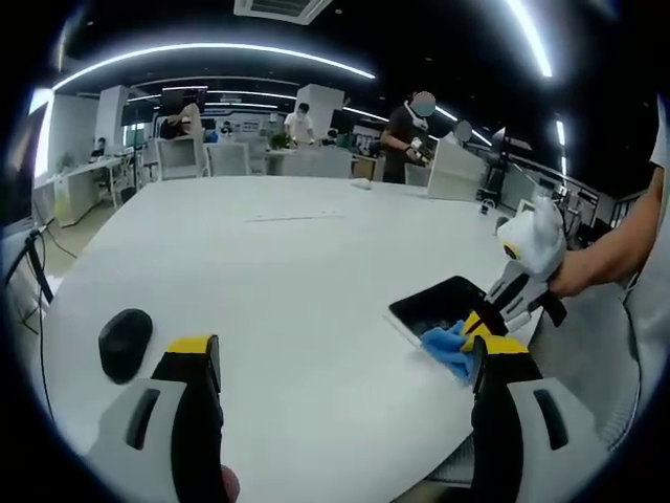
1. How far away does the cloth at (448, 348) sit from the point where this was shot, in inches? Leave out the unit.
9.2
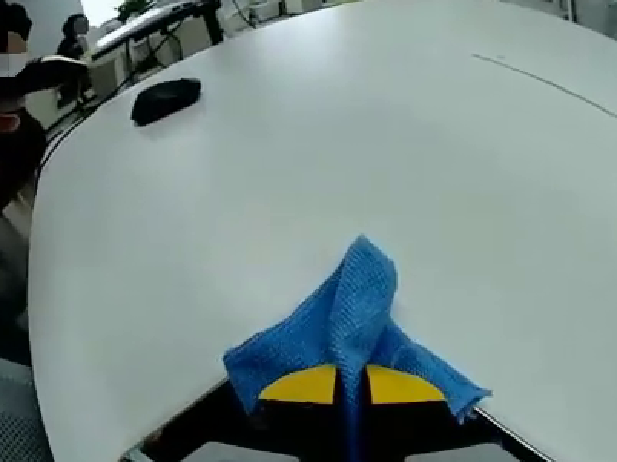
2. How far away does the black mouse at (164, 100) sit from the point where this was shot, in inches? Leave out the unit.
13.9
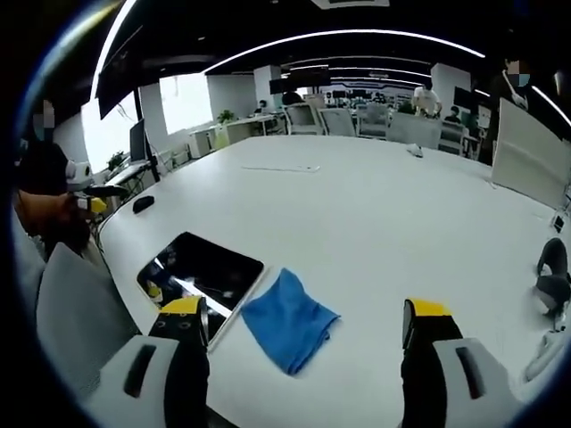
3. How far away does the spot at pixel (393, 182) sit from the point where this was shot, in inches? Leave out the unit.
18.7
